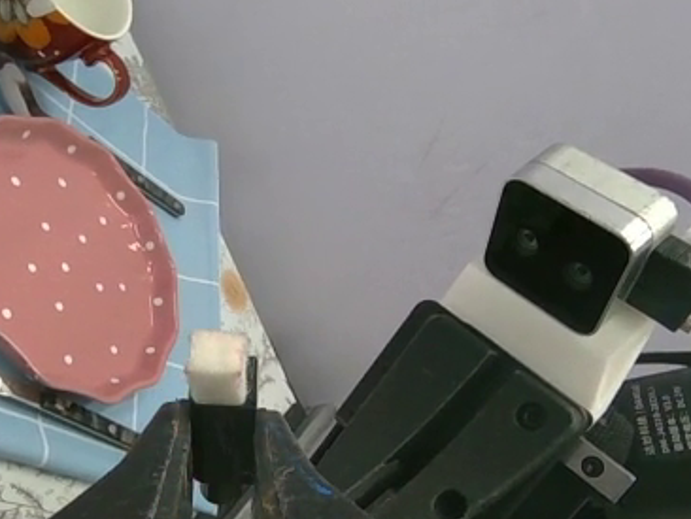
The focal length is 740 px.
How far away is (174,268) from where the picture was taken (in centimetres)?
55.2

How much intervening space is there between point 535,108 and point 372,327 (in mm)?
237

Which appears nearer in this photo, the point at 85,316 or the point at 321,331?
the point at 85,316

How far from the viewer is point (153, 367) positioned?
496 mm

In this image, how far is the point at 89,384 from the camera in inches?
17.44

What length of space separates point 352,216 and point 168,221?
0.579 ft

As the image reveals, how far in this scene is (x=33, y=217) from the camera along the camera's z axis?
0.455 meters

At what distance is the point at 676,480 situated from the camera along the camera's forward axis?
26.6cm

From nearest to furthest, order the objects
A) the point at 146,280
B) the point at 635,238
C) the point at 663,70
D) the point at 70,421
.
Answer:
1. the point at 635,238
2. the point at 70,421
3. the point at 146,280
4. the point at 663,70

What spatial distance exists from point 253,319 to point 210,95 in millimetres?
216

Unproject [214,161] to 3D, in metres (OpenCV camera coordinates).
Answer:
(-0.121, -0.090, 0.682)

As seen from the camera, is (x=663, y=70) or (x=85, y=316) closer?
(x=85, y=316)

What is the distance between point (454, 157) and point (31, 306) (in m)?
0.384

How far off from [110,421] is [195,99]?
0.364m

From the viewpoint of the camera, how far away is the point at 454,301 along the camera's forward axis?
242 millimetres

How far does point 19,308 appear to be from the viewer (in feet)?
1.368

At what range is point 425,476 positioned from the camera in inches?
7.86

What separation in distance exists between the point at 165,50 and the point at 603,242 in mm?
587

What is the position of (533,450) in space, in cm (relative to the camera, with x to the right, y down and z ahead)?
(4.9, 5.1, 20.2)

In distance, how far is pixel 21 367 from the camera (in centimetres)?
39.8

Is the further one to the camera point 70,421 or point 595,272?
point 70,421

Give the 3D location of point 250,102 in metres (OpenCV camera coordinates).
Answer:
(-0.090, -0.145, 0.700)

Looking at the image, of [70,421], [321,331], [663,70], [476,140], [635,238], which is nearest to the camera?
[635,238]
